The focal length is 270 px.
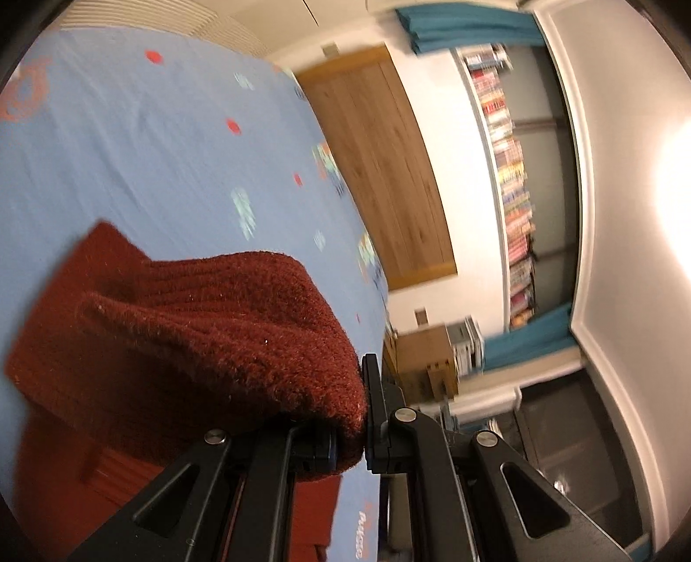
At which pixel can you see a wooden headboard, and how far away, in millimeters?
(381, 161), 1392 millimeters

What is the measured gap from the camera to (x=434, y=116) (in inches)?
49.75

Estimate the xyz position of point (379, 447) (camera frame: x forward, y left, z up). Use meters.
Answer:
(0.066, -0.010, -0.048)

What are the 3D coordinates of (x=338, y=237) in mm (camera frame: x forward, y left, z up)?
(1041, 29, 169)

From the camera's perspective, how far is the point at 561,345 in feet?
6.091

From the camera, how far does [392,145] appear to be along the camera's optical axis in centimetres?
133.7

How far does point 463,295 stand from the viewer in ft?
6.176

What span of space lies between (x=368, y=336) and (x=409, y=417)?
1042 mm

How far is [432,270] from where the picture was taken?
173.8 cm

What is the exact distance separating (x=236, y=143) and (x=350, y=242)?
0.773 metres

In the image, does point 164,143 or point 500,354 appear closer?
point 164,143

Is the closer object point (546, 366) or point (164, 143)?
point (164, 143)

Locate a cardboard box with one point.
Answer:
[425, 359]

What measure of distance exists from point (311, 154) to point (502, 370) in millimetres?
2206

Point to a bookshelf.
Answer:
(510, 161)

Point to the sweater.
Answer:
[206, 342]

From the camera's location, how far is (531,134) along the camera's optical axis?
4.276 feet

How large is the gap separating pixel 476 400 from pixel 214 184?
230.3 cm

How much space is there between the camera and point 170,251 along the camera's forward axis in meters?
0.290

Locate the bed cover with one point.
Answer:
(150, 149)

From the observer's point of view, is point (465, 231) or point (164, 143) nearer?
point (164, 143)

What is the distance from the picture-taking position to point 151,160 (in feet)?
0.883
